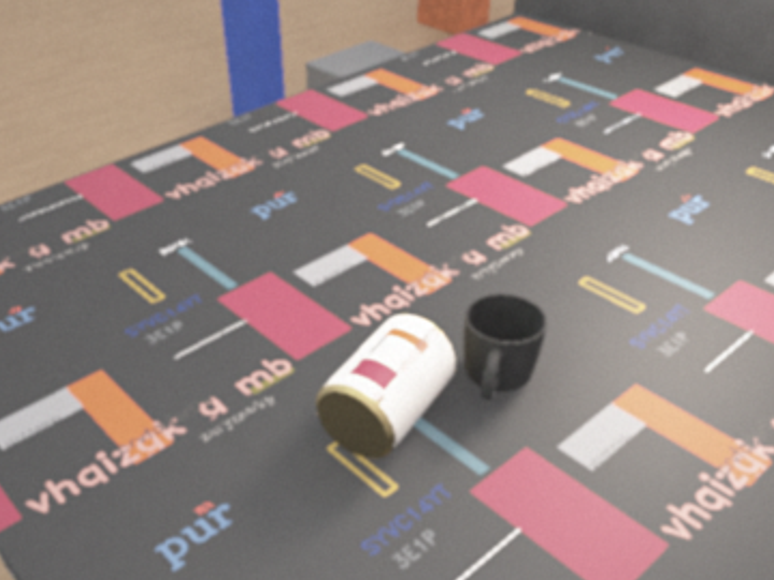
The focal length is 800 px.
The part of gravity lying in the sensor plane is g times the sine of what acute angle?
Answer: around 54 deg
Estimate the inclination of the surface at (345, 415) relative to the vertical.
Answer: around 0 deg
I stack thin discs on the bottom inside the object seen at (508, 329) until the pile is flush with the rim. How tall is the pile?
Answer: around 5.5 cm
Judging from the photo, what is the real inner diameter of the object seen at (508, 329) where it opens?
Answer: around 6.6 cm
